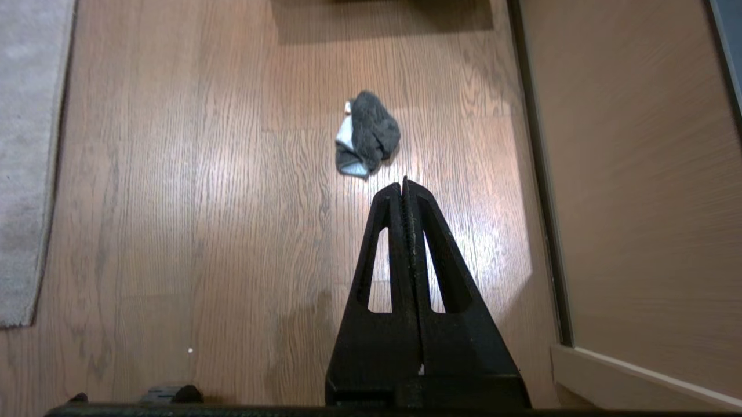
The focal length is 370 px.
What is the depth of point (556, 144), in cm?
58.9
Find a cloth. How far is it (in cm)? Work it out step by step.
Position in the image: (366, 134)
Edges: (356, 177), (379, 99)
Span in the image = √((379 - 356)² + (177 - 99)²) = 81 px
Physical span ≈ 14.6 cm
Depth = focal length × physical span / span in the image = 370 × 14.6 / 81 = 66.7 cm
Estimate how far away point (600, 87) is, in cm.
47.0
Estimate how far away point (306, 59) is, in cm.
74.4
